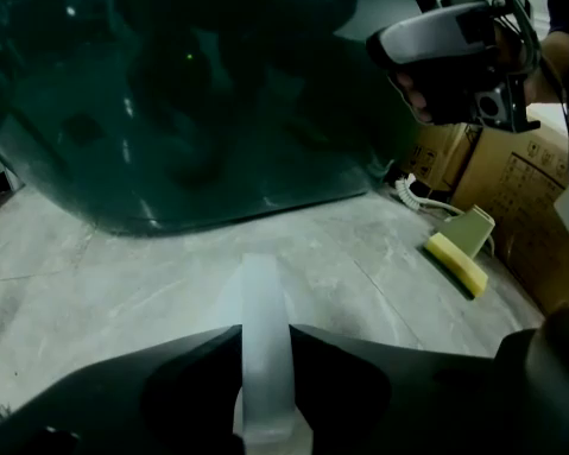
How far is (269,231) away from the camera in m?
0.273

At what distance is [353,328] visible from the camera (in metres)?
0.165

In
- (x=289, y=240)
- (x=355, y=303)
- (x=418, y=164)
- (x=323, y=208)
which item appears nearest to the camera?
(x=355, y=303)

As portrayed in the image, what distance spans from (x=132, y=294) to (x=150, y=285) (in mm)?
22

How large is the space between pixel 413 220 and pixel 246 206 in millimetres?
411

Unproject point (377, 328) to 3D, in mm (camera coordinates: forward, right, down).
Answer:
(171, 103, 107)

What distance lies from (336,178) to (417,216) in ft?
0.947

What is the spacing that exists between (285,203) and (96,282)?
28.9 centimetres

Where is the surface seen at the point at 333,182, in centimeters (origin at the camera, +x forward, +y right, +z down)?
(32.6, 9.0, -8.3)

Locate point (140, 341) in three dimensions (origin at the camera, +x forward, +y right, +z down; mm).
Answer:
(115, -131, 106)

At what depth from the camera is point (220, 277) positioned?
7.40 inches

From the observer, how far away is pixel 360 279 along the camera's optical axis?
8.85 inches

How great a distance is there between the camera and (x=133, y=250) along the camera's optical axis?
0.188 metres

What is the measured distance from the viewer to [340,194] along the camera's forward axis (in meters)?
0.366

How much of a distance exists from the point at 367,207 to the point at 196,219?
0.367 meters

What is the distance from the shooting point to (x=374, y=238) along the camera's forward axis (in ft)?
1.020

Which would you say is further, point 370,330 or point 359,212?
point 359,212

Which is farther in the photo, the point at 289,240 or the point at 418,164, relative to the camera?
the point at 418,164

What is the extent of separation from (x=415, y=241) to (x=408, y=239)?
18mm

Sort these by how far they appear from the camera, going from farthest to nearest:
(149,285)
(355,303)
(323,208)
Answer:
1. (323,208)
2. (355,303)
3. (149,285)

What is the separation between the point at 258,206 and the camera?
0.880 feet

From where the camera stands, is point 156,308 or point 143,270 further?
point 143,270

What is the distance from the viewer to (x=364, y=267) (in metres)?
0.244
